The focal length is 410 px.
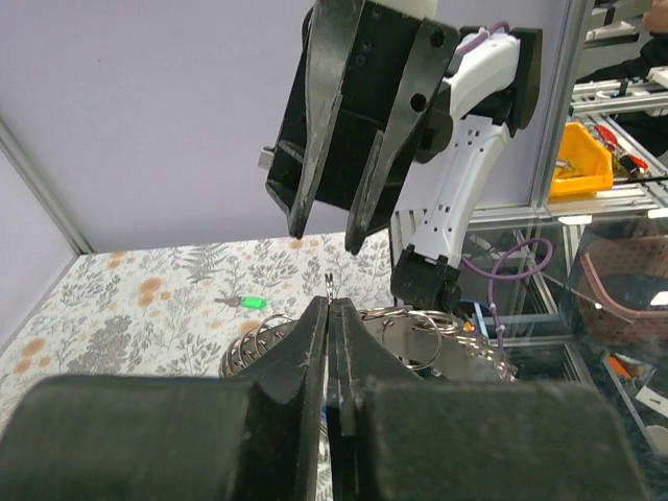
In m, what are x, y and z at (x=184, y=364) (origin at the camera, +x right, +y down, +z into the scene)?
(-0.243, 0.174, 0.645)

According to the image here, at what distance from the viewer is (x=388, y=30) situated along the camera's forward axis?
19.1 centimetres

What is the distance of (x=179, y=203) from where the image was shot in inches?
34.72

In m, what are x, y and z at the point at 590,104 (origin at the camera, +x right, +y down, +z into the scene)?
(0.693, -0.413, 1.096)

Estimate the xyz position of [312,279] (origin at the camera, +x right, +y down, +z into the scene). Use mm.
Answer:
(-44, 43, 754)

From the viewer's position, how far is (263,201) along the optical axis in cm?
87.3

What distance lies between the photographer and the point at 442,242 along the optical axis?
518 mm

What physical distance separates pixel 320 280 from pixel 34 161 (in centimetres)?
64.6

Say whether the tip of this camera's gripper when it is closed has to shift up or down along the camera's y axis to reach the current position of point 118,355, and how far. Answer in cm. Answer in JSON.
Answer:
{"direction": "down", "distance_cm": 14.9}

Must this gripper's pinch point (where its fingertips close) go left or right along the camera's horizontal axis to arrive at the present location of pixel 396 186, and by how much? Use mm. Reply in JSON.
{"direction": "right", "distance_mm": 35}

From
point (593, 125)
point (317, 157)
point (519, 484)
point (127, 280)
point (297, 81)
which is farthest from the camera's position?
point (593, 125)

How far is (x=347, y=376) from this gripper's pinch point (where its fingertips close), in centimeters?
7.2

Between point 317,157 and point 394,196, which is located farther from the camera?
point 394,196

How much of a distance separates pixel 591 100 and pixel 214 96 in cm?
102.4

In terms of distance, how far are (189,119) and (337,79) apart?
67.1 centimetres

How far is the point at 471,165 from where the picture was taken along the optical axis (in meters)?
0.516

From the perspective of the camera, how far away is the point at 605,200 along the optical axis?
804 millimetres

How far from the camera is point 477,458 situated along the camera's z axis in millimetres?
30

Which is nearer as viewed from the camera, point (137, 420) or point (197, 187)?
point (137, 420)

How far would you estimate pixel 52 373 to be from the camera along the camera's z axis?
67.0 cm

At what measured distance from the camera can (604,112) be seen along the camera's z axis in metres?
1.082

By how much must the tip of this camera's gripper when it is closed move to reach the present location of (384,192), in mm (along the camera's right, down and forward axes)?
(29, -52, 62)

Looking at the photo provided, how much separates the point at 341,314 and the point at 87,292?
2.837ft

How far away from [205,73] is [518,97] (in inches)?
20.33

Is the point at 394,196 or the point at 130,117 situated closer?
the point at 394,196

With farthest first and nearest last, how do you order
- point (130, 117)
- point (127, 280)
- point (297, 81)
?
1. point (127, 280)
2. point (130, 117)
3. point (297, 81)

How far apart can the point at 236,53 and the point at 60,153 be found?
43.6cm
